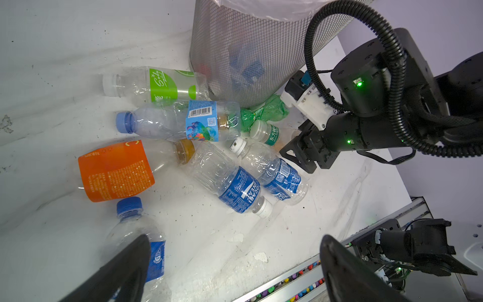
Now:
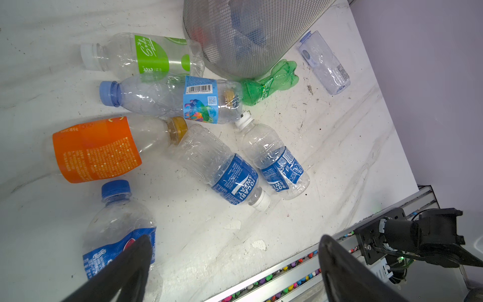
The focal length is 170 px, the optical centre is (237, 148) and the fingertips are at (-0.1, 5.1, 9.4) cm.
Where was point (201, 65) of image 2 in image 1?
[206, 94]
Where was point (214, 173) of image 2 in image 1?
[221, 184]
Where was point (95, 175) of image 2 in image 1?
[114, 194]
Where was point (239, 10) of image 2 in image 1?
[238, 53]
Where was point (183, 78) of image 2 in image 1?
[187, 102]
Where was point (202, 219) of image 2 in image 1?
[208, 233]
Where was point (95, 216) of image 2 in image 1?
[111, 230]
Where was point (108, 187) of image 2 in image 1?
[122, 204]
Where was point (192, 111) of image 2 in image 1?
[194, 133]
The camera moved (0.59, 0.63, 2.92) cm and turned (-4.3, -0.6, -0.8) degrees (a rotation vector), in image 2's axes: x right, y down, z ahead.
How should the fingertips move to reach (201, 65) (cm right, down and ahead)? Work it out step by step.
Match in image 1: (206, 94)
Lens distortion: small, but non-square pixels can throw off triangulation
Depth by eye: about 27.6 cm
Right of the camera: about -5.7 cm
Down from the camera: about -12.5 cm
Offset = (right, down, depth) - fingertips = (-5.7, -12.5, 27.6) - (-0.1, 5.1, 9.4) = (-5.6, -17.6, 18.2) cm
If I closed now, would that point be between the fingertips? no
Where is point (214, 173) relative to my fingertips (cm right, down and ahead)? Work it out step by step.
Match in image 1: (221, 184)
Lens distortion: small
Without the rotation = (221, 184) rotated by (4.3, 0.6, 0.8) degrees = (223, 171)
Shift in x = 223 - 214 = 9 px, too small to triangulate
Depth by eye: about 25.5 cm
Right of the camera: about -3.4 cm
Down from the camera: about 3.5 cm
Offset = (right, down, depth) - fingertips = (-3.4, 3.5, 25.5) - (-0.1, 5.1, 9.4) = (-3.3, -1.6, 16.1) cm
If I closed now, would that point be between the fingertips? no
